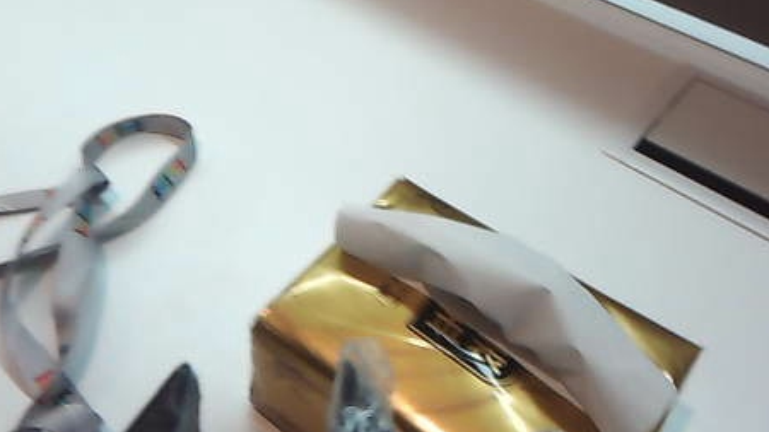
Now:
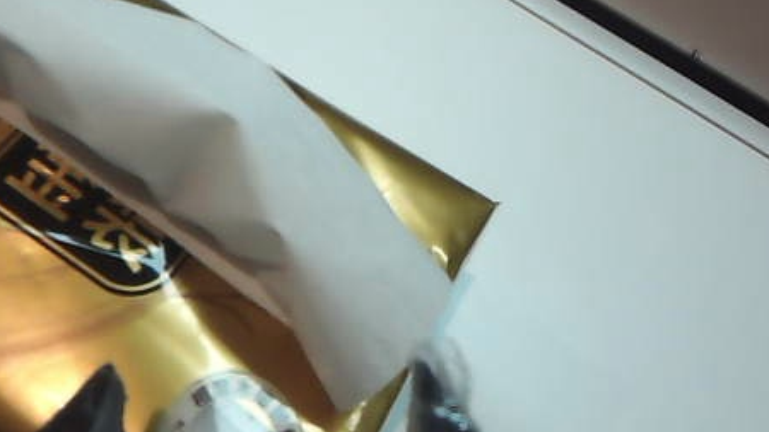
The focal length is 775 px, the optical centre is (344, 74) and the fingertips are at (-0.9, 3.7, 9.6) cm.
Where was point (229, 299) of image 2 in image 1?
[545, 392]
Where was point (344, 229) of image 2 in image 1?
[611, 351]
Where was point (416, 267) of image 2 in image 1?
[654, 373]
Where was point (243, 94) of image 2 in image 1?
[550, 278]
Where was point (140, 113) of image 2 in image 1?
[500, 287]
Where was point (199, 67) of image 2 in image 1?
[525, 264]
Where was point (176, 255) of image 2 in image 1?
[516, 366]
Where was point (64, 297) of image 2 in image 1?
[462, 385]
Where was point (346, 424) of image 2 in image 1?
out of view
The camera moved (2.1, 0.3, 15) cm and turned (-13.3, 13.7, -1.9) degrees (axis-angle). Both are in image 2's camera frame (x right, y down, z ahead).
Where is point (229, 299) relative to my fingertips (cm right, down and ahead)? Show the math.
Same point in image 1: (545, 392)
Lens distortion: small
With the camera's turn undone = (545, 392) rotated by (13.3, -13.7, 1.9) degrees = (341, 193)
Parallax in x = 341 - 229 = 112 px
Pixels from centre = 341 - 344 = -3 px
Depth = (focal length * move right - pixels from centre * move ahead) / parallax = (775 * 2.1 - (-3) * 15) / 112 = (1627.5 - (-45)) / 112 = 1672.5 / 112 = 14.9 cm
Right of the camera = (x - centre x) * depth / focal length = (229 - 344) * 14.9 / 775 = -2.2 cm
Down from the camera = (y - centre y) * depth / focal length = (299 - 74) * 14.9 / 775 = 4.3 cm
Offset = (right, down, depth) - fingertips = (-2.2, 4.3, 14.9) - (-0.9, 3.7, 9.6) = (-1.3, 0.6, 5.3) cm
Between the fingers? no
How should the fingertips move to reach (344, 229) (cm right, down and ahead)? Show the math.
Same point in image 1: (611, 351)
Lens distortion: small
With the camera's turn undone = (611, 351) rotated by (13.3, -13.7, 1.9) degrees = (402, 156)
Parallax in y = 156 - 229 = -73 px
Pixels from centre = 156 - 74 = 82 px
Depth = (focal length * move down - pixels from centre * move ahead) / parallax = (775 * 0.3 - 82 * 15) / (-73) = (232.5 - 1230) / (-73) = -997.5 / (-73) = 13.7 cm
Right of the camera = (x - centre x) * depth / focal length = (344 - 344) * 13.7 / 775 = 0.0 cm
Down from the camera = (y - centre y) * depth / focal length = (229 - 74) * 13.7 / 775 = 2.7 cm
Offset = (right, down, depth) - fingertips = (0.0, 2.7, 13.7) - (-0.9, 3.7, 9.6) = (0.9, -1.0, 4.1) cm
Between the fingers? no
